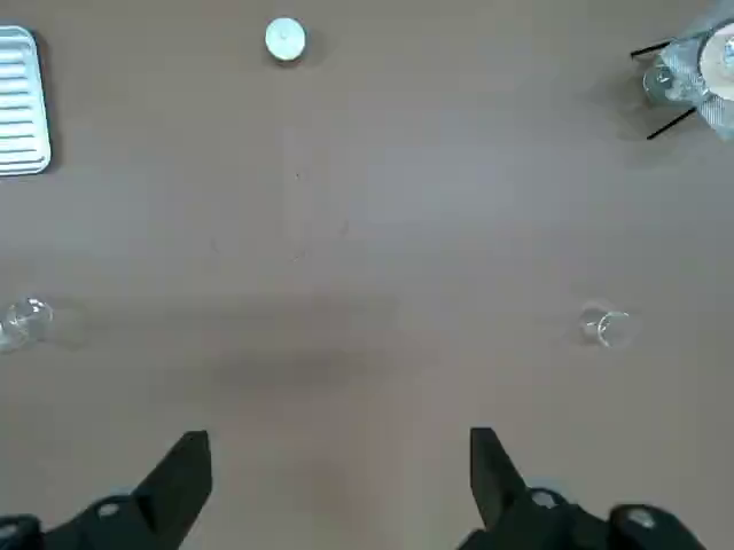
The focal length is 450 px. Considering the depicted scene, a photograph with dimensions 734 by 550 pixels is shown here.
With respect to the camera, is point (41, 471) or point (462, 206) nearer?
point (462, 206)

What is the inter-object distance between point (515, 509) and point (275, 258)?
0.58 meters

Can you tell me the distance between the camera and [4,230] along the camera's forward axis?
0.65 meters

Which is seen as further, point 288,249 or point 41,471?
point 41,471

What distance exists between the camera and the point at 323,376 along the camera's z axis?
2.164 feet

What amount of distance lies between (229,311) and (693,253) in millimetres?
675

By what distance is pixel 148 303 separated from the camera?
2.142 feet

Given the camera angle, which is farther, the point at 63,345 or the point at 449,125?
the point at 63,345

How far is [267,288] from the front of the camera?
2.124 ft

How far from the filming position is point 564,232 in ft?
2.07

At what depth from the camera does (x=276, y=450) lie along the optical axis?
2.207 ft

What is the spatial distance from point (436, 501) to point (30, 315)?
0.67 m

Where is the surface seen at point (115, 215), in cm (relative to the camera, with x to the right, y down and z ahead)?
(-36.8, -8.9, 64.0)

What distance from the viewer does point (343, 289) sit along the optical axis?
646 millimetres

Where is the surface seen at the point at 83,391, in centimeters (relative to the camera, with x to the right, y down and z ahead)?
(-43.3, 17.4, 66.9)

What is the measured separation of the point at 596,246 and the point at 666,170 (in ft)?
0.47

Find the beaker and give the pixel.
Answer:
(26, 319)

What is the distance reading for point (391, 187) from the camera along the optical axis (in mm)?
630
